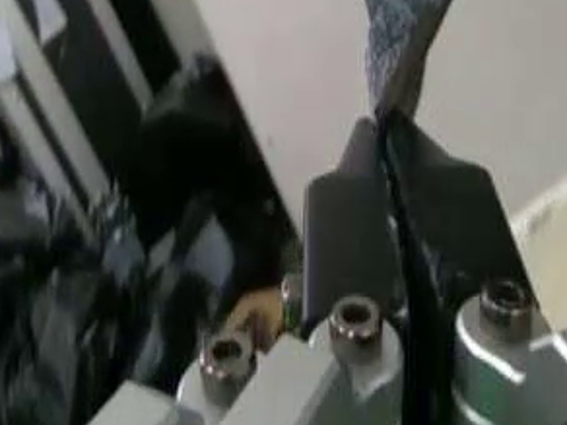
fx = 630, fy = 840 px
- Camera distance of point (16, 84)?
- Somewhere near 113.1 cm.
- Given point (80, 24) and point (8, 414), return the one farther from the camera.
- Point (80, 24) is farther.
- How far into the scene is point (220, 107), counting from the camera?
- About 100.6 cm.
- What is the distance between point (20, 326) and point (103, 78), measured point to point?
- Roughly 37.1 cm in a straight line.
